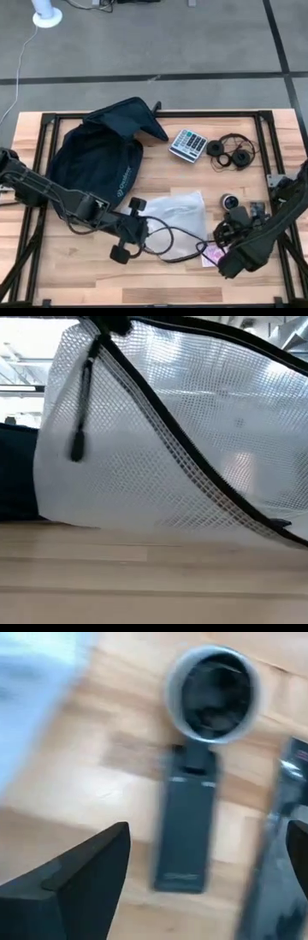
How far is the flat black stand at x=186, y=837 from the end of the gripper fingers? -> I estimate 8.8 centimeters.
